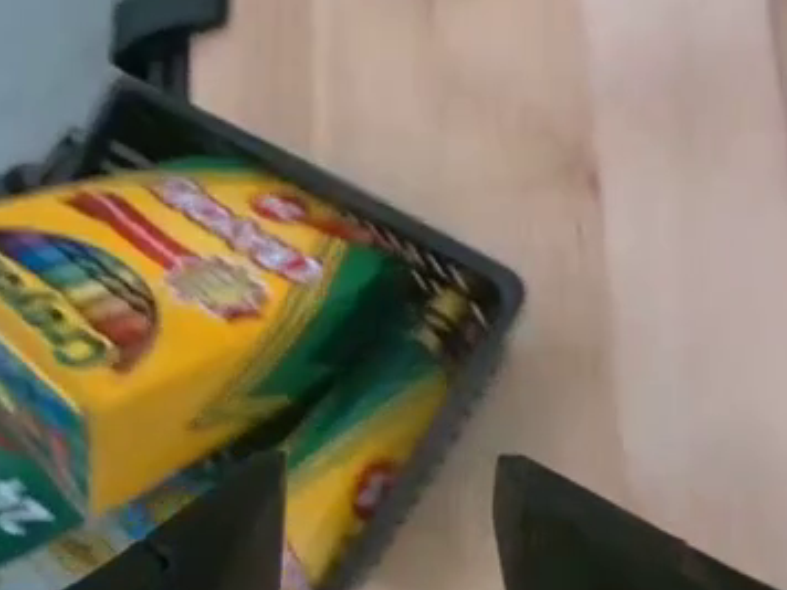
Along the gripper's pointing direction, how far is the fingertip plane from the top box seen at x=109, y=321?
Around 3.8 centimeters to go.
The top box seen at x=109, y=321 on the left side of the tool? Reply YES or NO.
YES
